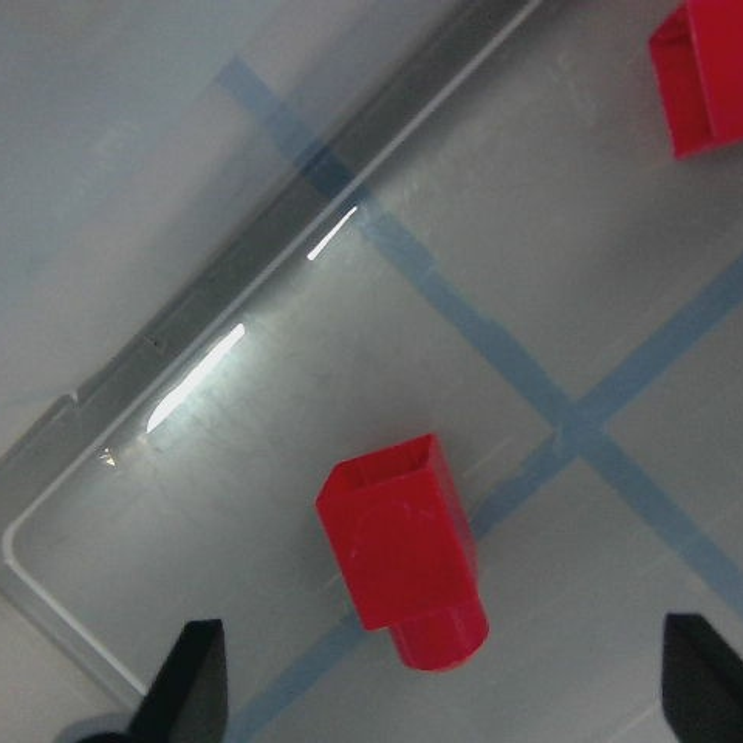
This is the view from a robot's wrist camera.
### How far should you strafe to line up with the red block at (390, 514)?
1.1 centimeters left.

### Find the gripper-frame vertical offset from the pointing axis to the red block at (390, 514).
2.2 centimeters up.

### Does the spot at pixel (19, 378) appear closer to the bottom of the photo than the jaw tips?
No.

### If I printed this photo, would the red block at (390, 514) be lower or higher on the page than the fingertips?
Higher.

